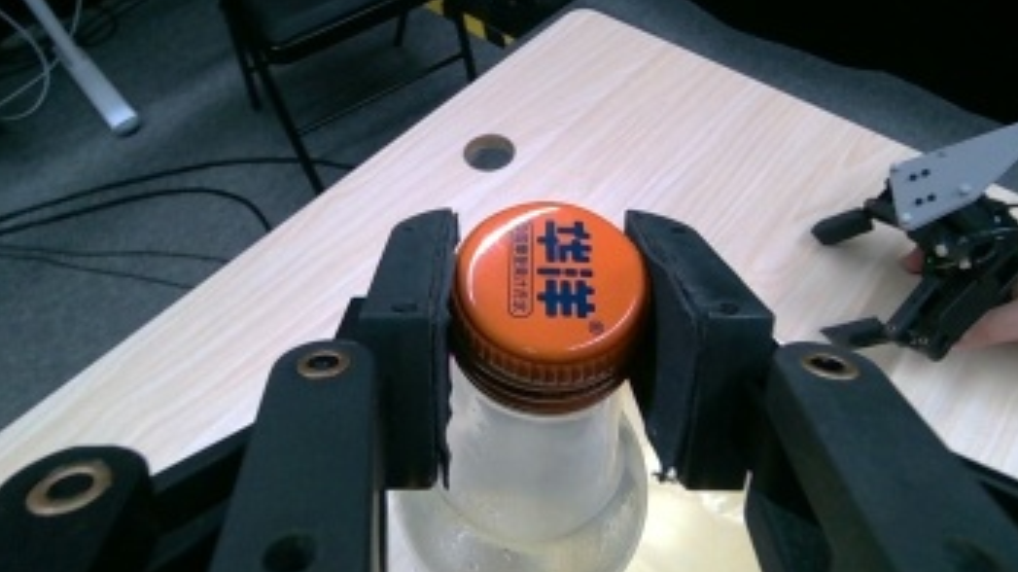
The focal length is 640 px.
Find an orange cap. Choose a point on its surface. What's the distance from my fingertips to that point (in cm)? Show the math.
Where the fingertips would meet: at (541, 275), depth ≈ 11.4 cm
Orange cap: at (549, 284), depth ≈ 8.9 cm
Ahead = object depth - fingertip depth = 8.9 - 11.4 = -2.5 cm
Right of the fingertips ≈ -0.1 cm
Down from the fingertips ≈ 0.0 cm
Straight-line distance = √(ahead² + right² + down²) = √((-2.5)² + (-0.1)² + 0.0²) = 2.5 cm
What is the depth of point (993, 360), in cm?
44.7
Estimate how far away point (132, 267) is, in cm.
138.2
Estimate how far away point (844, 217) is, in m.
0.492
